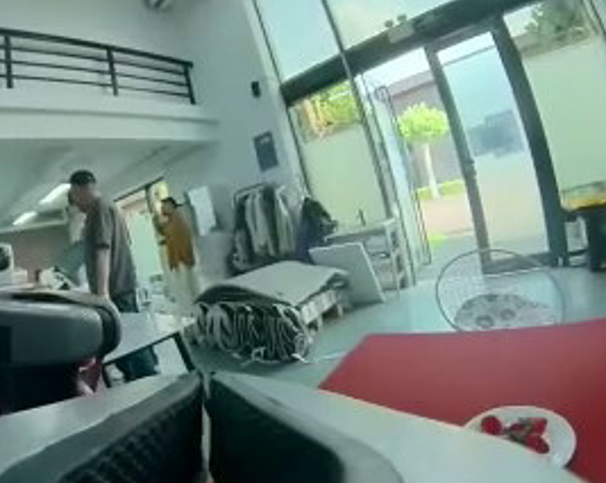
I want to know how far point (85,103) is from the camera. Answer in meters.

2.74

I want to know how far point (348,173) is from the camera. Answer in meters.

3.92

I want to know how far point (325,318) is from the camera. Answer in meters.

3.21

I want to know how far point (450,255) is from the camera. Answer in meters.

3.68

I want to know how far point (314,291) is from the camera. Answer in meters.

2.87

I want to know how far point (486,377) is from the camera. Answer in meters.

0.57

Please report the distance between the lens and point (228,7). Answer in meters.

3.83

